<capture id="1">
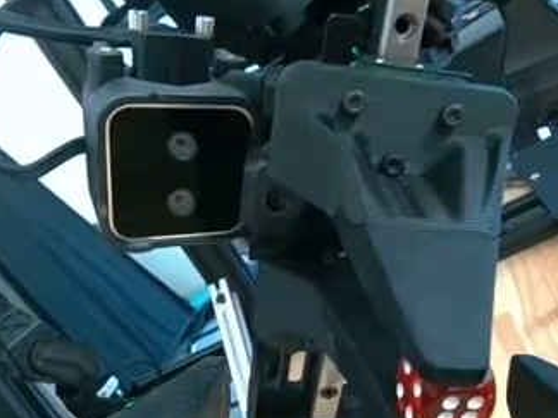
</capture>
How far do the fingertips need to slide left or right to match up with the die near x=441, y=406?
1.0 centimeters right
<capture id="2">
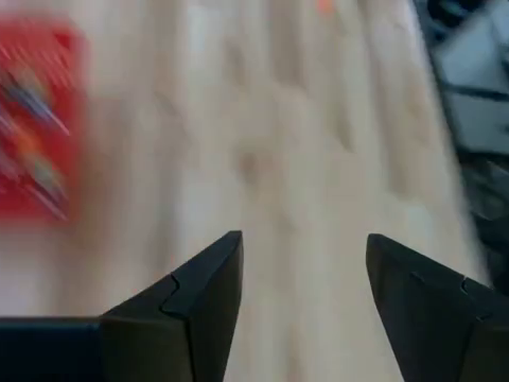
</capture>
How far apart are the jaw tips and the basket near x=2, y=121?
Roughly 28.6 centimeters
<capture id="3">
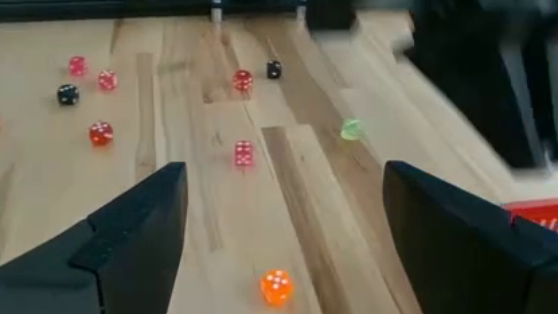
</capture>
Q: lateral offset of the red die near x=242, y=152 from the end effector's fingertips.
1.7 centimeters left
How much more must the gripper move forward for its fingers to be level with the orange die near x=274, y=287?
Roughly 9.4 centimeters
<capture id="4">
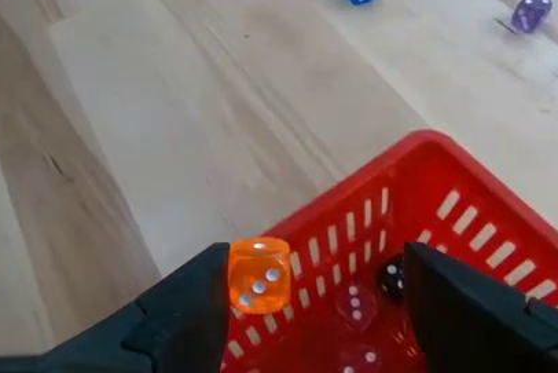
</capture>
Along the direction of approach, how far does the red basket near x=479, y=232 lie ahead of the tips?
Roughly 2.7 centimeters
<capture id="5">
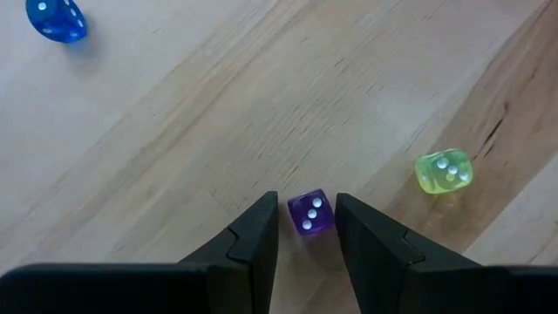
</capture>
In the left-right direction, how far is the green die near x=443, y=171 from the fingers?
4.5 centimeters right
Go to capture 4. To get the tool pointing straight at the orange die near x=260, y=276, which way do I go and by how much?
1.5 centimeters left, then 0.2 centimeters down
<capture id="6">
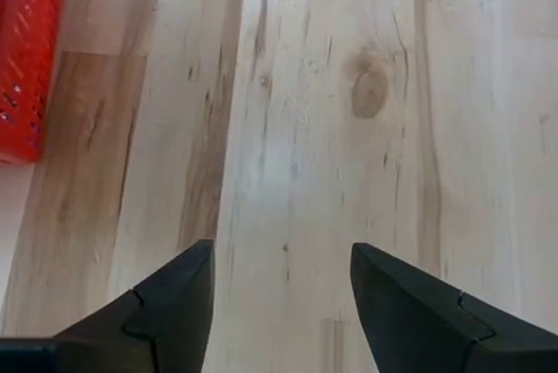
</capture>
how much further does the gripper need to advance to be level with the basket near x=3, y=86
Roughly 6.4 centimeters
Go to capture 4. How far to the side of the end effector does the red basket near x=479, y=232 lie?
5.0 centimeters right
